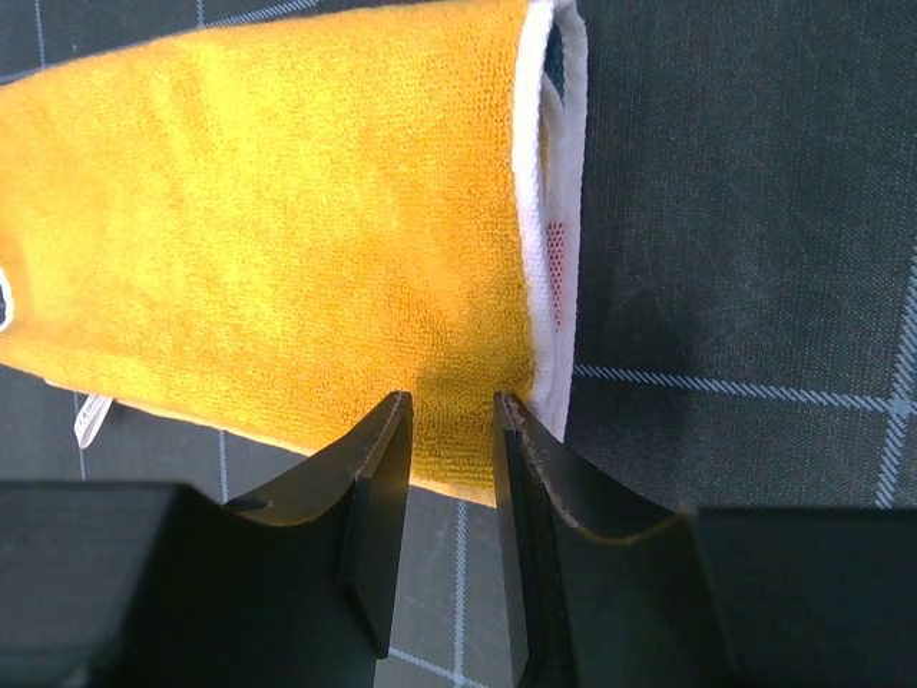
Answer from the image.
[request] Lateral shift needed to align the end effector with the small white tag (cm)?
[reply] 15.8 left
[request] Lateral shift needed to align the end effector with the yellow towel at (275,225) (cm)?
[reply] 5.4 left
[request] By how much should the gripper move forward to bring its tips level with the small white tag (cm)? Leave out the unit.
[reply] 5.0
